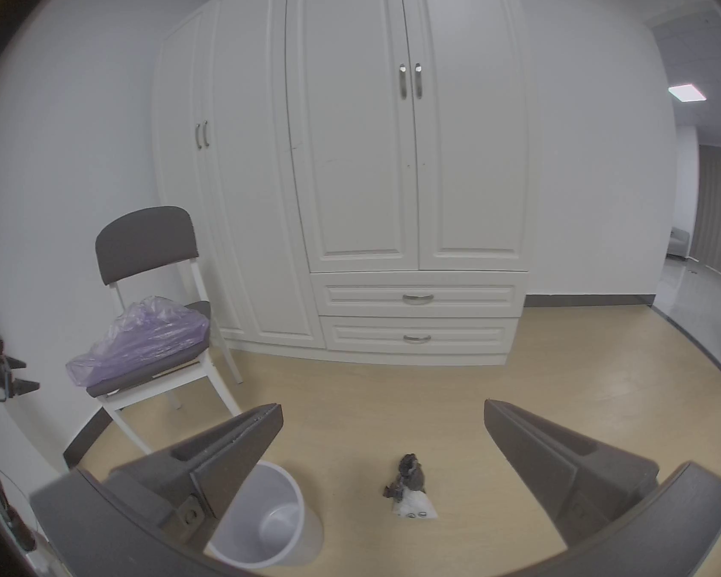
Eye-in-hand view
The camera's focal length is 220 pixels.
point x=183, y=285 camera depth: 116.4 cm.
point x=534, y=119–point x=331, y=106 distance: 62.6 cm.
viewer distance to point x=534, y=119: 44.8 cm.
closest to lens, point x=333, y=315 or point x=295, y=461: Point x=295, y=461.
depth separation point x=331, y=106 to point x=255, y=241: 25.4 cm.
